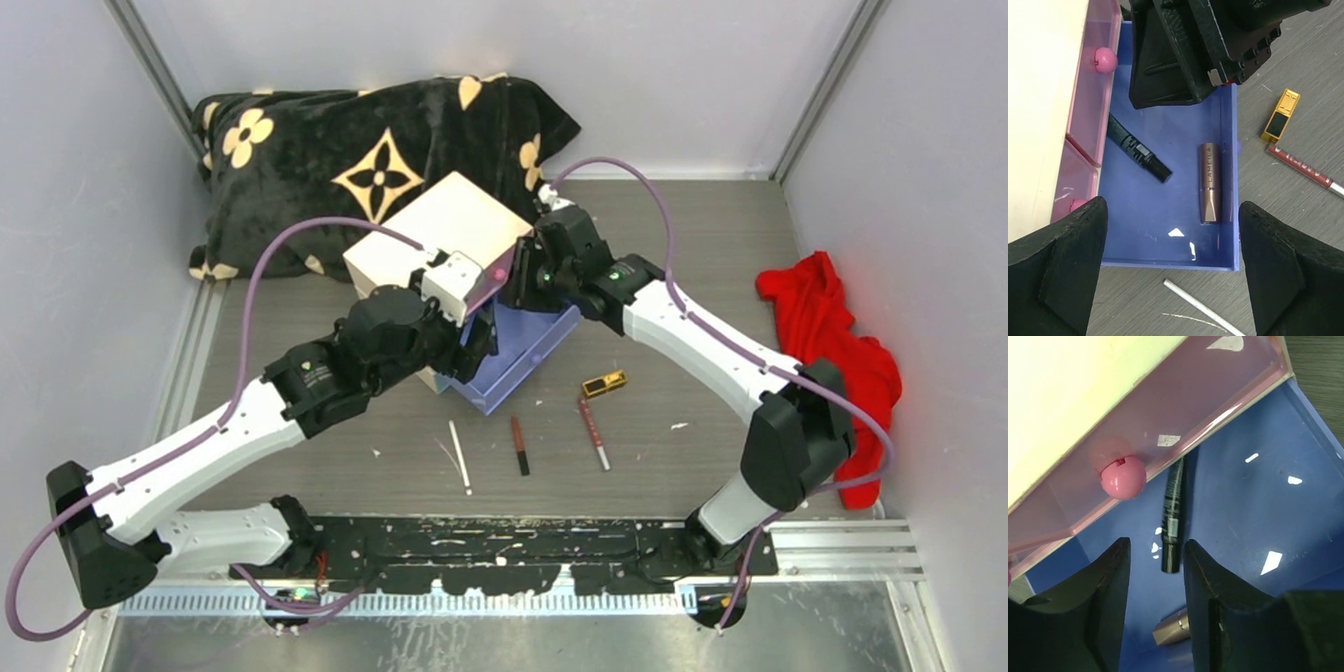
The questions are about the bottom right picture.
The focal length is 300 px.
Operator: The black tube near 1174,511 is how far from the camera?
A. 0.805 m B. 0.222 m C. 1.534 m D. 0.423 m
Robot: B.
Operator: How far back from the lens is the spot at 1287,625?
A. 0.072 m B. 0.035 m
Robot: B.
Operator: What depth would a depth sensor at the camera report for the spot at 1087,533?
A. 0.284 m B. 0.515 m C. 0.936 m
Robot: A.
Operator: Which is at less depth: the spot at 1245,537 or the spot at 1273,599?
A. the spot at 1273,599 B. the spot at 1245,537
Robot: A.
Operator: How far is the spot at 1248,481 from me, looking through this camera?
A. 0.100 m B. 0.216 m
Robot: B.
